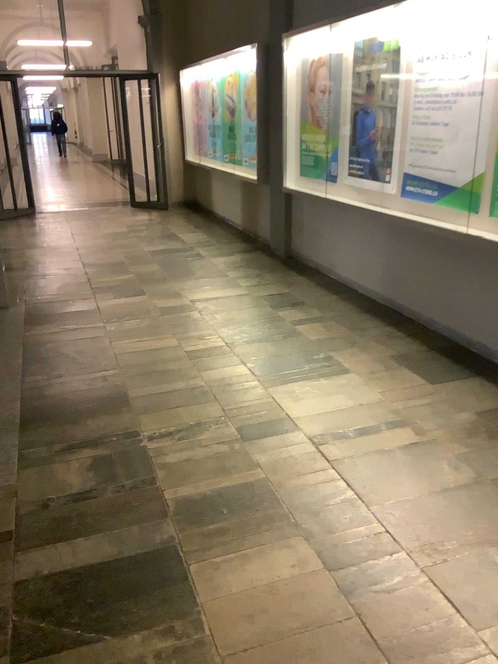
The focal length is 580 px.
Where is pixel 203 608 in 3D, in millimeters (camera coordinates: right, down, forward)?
(-148, 891, 1883)

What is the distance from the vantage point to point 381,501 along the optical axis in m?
2.38

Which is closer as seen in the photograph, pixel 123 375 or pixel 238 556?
pixel 238 556

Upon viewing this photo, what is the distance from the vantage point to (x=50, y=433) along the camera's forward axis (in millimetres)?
2948

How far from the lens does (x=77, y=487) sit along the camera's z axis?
2.50 meters

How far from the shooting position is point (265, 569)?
2033 mm

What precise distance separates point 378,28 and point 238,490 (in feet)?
11.4

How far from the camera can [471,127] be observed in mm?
3483

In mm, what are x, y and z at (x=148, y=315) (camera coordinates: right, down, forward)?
(-801, -131, 4628)

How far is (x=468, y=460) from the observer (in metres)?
2.64

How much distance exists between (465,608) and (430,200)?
2.81 m

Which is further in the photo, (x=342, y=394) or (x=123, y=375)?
(x=123, y=375)

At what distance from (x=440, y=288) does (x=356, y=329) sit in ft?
2.16

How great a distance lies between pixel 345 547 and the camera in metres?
2.13

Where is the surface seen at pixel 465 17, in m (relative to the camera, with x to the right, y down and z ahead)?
(1.29, -1.88, 3.46)

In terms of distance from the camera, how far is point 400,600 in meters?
1.89

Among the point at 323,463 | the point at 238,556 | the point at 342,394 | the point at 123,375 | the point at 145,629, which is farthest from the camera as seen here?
the point at 123,375

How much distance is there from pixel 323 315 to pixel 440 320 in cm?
90

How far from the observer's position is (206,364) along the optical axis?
372cm

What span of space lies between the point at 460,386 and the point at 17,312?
11.3 feet

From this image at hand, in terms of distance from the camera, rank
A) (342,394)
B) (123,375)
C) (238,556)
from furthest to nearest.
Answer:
1. (123,375)
2. (342,394)
3. (238,556)

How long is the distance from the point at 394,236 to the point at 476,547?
2855mm

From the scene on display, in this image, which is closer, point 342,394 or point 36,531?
point 36,531
